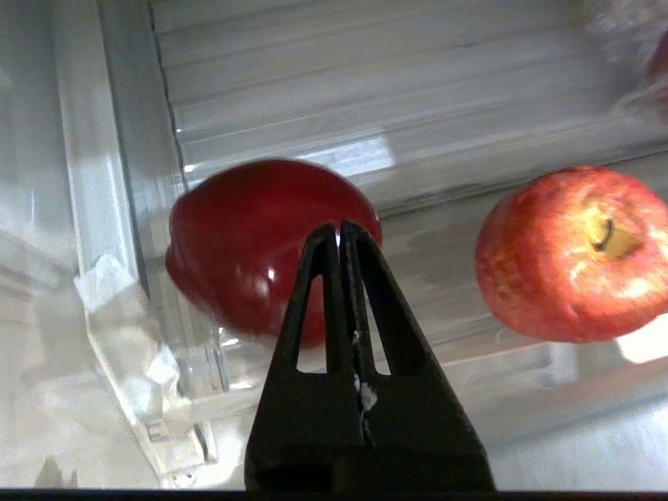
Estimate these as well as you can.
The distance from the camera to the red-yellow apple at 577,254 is 176mm.
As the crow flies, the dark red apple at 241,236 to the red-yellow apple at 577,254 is 124mm.
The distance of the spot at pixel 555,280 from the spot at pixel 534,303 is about 13mm.
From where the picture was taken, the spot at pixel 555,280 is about 175mm away.
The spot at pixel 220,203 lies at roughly 166mm from the camera.
